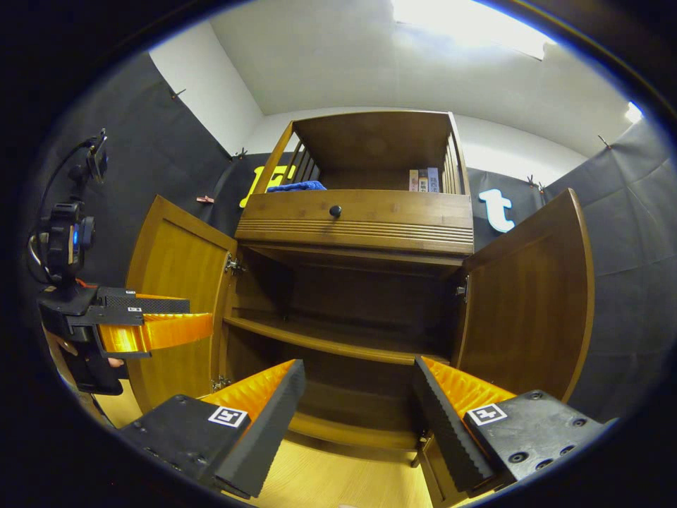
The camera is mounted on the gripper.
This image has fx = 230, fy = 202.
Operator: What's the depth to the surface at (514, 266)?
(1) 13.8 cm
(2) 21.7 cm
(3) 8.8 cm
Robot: (2) 21.7 cm
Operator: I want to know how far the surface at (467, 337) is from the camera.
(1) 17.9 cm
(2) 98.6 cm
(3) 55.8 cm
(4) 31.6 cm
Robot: (4) 31.6 cm
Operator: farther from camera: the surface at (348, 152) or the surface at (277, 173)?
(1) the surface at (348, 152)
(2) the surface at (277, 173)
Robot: (2) the surface at (277, 173)
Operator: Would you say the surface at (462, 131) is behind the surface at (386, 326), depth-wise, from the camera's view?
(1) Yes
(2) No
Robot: (1) Yes
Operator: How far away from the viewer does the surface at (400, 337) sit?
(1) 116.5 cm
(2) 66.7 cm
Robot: (2) 66.7 cm
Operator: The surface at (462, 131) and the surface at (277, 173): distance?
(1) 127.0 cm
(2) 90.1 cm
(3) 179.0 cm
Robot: (3) 179.0 cm
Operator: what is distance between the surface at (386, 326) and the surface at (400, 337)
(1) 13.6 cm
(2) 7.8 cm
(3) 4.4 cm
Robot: (2) 7.8 cm
